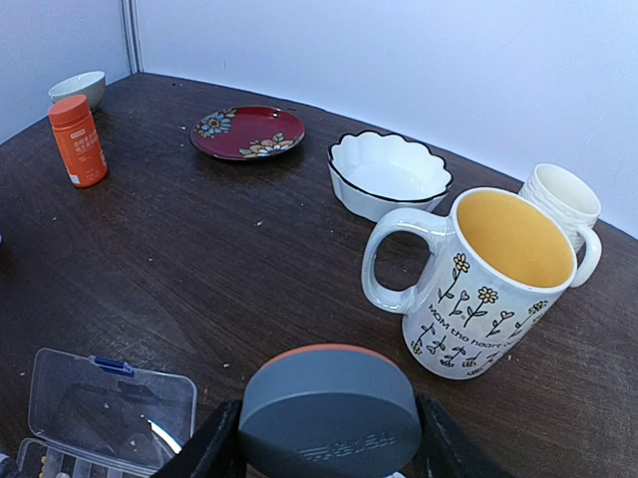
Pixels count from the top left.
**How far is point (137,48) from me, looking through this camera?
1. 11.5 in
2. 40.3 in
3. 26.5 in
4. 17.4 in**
3.

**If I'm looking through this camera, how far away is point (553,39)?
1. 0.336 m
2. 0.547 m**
1.

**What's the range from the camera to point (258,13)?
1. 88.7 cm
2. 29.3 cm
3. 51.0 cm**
3.

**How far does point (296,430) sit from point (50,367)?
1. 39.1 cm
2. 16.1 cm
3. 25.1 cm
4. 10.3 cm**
3.

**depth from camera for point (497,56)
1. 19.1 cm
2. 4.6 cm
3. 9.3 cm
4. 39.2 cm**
4.

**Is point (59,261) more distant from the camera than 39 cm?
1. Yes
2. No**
2.

